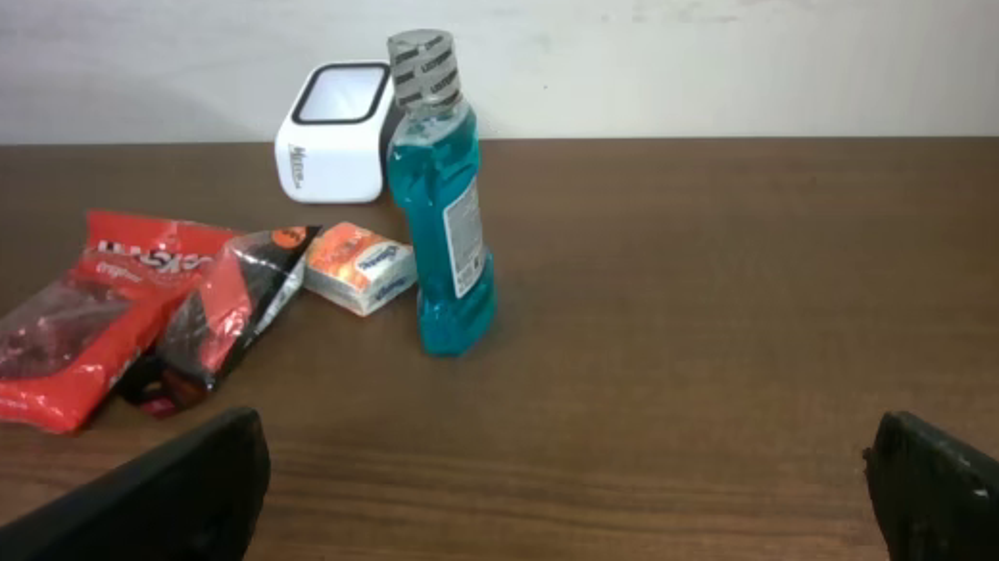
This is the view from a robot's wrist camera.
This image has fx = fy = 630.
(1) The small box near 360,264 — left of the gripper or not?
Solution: yes
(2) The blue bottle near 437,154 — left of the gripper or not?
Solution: yes
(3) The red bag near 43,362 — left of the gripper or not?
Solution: yes
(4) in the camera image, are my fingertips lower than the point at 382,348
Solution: yes
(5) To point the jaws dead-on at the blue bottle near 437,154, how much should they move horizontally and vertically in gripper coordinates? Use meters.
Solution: 0.062 meters to the left, 0.027 meters down
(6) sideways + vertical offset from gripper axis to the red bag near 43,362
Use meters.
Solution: 0.282 meters to the left, 0.140 meters down
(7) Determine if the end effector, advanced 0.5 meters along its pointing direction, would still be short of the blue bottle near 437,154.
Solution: no
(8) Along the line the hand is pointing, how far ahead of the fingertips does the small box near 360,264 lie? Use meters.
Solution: 0.274 meters
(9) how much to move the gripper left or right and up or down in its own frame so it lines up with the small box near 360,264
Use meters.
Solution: 0.132 meters to the left, 0.123 meters down
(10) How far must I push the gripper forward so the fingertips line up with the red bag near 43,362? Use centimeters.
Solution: 19.5 centimeters
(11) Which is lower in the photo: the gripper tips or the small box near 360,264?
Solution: the gripper tips
